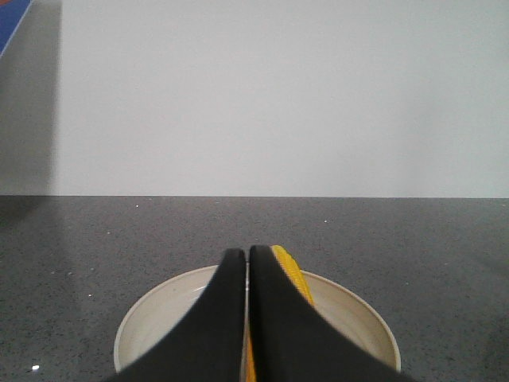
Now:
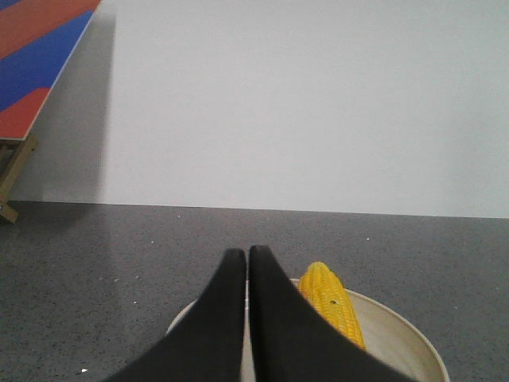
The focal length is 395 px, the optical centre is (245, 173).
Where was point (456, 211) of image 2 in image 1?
[408, 192]
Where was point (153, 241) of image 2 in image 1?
[109, 232]
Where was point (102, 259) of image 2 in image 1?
[54, 253]
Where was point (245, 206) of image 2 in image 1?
[205, 194]
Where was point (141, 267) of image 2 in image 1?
[96, 259]
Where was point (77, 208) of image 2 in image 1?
[27, 201]
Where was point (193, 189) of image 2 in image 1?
[151, 178]
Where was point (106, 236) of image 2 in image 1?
[59, 229]
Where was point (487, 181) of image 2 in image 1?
[436, 163]
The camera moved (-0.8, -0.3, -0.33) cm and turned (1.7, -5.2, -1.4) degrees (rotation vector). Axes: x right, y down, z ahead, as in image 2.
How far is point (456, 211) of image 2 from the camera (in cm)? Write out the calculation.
Same point in image 1: (408, 192)
Lens distortion: small
With the camera's turn undone = (408, 192) rotated by (-1.7, 5.2, 1.4) degrees = (451, 209)
Parallax in x = 451 - 456 = -5 px, too small to triangulate
Depth by eye ≈ 68.9 cm
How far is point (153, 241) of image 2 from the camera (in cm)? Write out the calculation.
Same point in image 1: (109, 232)
Lens distortion: small
With the camera's turn undone = (109, 232) rotated by (-1.7, 5.2, 1.4) degrees = (146, 239)
Parallax in x = 146 - 153 = -7 px, too small to triangulate
Depth by eye ≈ 54.1 cm
